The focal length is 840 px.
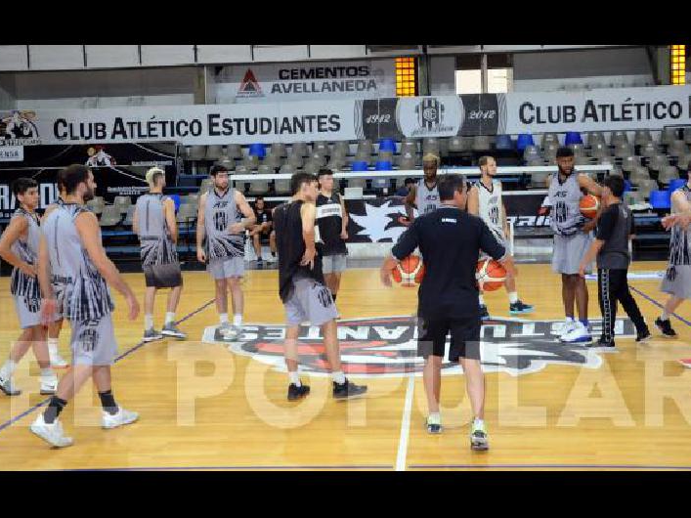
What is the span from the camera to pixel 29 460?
531 cm

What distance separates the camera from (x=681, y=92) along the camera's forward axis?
21.1 meters

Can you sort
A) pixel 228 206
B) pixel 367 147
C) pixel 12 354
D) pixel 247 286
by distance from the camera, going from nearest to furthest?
1. pixel 12 354
2. pixel 228 206
3. pixel 247 286
4. pixel 367 147

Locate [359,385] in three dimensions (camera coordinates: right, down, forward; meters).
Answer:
(0.11, 1.06, 6.99)

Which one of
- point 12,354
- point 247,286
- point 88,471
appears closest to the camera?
point 88,471

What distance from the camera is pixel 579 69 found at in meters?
23.9

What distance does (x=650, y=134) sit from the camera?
21346 millimetres

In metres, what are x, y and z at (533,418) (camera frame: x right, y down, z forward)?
(1.33, 1.13, 5.91)

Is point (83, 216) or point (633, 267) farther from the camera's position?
point (633, 267)

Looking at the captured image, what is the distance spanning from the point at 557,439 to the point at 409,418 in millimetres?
1087

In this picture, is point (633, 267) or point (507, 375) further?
point (633, 267)

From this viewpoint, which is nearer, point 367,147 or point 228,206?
point 228,206

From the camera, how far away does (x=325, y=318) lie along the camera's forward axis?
655 cm

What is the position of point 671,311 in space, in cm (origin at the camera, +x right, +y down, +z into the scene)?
(335, 54, 853)

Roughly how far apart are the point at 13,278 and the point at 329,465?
11.6 feet

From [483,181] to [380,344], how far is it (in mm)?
2288

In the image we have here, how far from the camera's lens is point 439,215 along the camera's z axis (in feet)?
17.5

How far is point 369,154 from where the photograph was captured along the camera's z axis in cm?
2173

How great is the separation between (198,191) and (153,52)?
5765 mm

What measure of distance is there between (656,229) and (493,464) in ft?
51.9

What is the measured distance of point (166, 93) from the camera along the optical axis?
2527 cm

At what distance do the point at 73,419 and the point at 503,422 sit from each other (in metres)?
3.17

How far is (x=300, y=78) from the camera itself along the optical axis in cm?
2451
